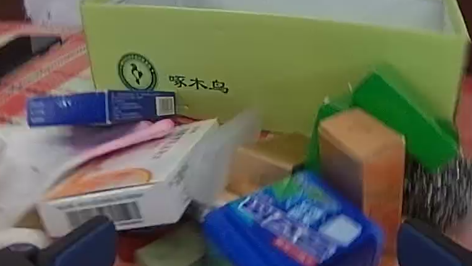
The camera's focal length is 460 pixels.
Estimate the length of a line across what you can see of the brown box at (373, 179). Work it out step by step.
Real size ≈ 3.3 cm
Endpoints: (327, 181), (403, 178)
Apparent size = √((403 − 327)² + (181 − 178)²) = 76 px
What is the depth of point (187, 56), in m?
0.316
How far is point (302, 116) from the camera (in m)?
0.311
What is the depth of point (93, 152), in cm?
22.9
